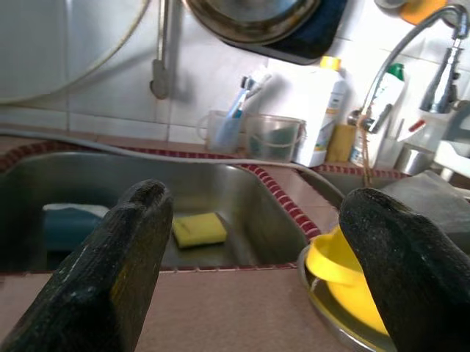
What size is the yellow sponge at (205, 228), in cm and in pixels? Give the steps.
Actual span: about 9.6 cm
Edge pixels: (174, 233), (223, 226)
Span in the image = sqrt((223 - 174)^2 + (233 - 226)^2) = 49 px
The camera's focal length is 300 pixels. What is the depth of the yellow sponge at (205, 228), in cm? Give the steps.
Distance = focal length * actual span / span in the image = 300 * 9.6 / 49 = 58.8 cm
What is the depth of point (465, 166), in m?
0.672
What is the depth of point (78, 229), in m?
0.461
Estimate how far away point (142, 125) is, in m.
0.606
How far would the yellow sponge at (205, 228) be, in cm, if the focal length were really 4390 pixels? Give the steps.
Distance = focal length * actual span / span in the image = 4390 * 9.6 / 49 = 860.1 cm
